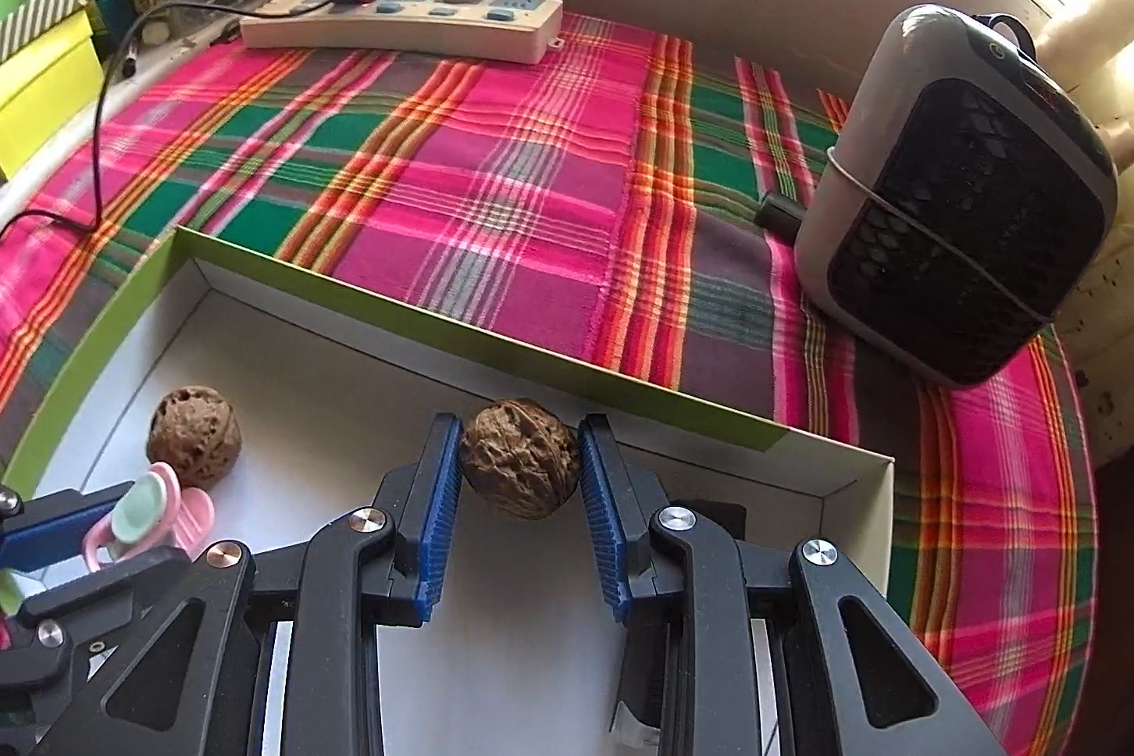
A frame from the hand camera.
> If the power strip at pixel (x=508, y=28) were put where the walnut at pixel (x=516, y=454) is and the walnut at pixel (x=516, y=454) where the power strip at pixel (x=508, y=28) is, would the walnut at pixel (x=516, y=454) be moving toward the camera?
No
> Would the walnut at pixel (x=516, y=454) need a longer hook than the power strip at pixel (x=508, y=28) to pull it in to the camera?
No
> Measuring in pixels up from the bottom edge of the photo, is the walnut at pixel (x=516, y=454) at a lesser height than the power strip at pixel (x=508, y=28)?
Yes
